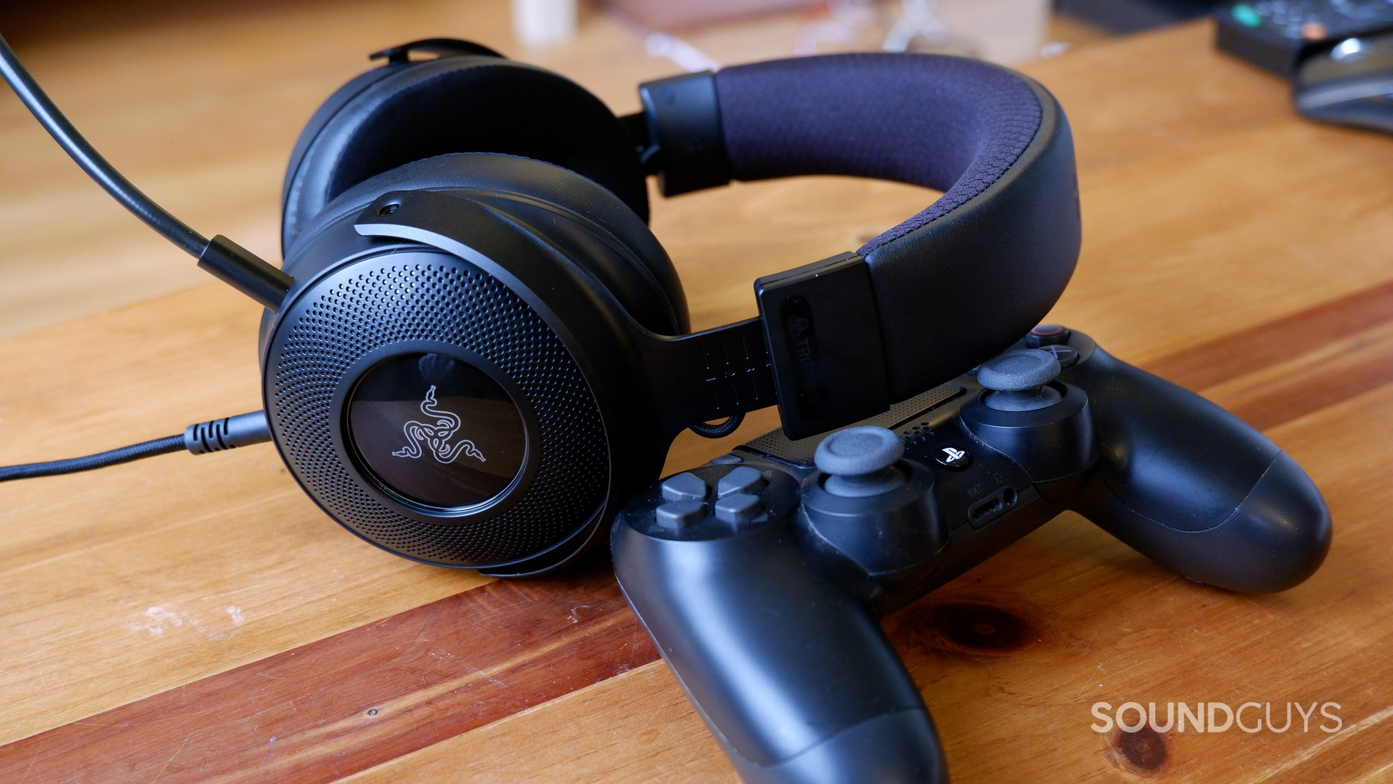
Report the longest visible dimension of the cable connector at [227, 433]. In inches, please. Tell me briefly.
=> Best guess, 0.9 inches.
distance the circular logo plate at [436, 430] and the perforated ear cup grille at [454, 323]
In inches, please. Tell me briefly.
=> They're about 1.1 inches apart.
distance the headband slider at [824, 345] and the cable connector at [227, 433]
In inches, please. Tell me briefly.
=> My estimate is 6.6 inches.
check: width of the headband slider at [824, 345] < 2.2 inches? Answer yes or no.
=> yes
